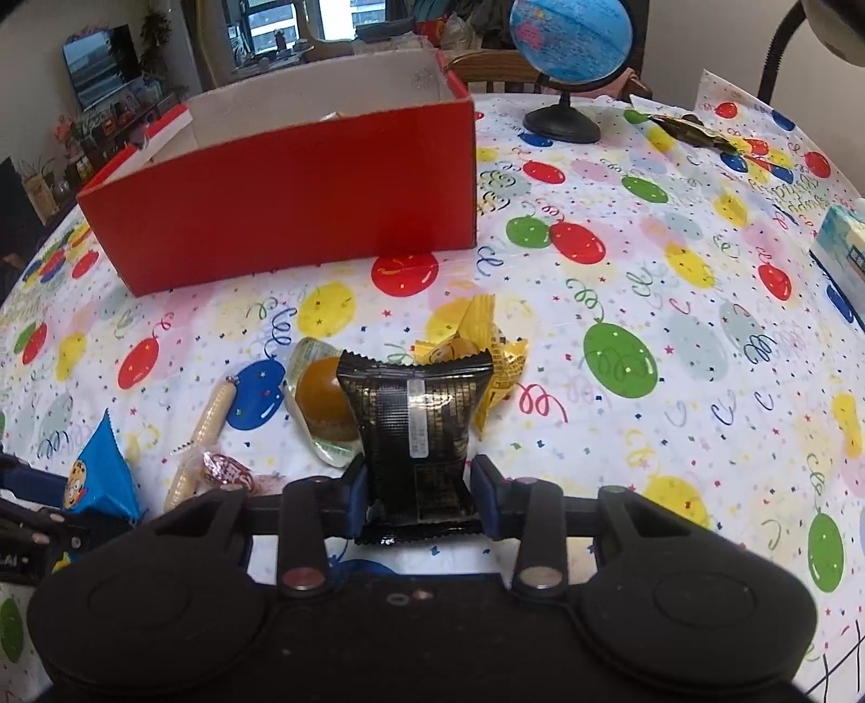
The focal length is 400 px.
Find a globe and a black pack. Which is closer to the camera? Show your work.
Globe: at (570, 39), depth ≈ 27.6 cm
Black pack: at (417, 428), depth ≈ 12.4 cm
Compare the depths: 12.4 < 27.6
Answer: black pack
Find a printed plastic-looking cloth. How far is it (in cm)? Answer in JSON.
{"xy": [622, 302], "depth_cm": 23.0}
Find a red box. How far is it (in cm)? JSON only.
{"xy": [291, 206], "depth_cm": 22.3}
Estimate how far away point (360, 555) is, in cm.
15.5
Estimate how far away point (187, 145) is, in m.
0.32
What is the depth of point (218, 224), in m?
0.23
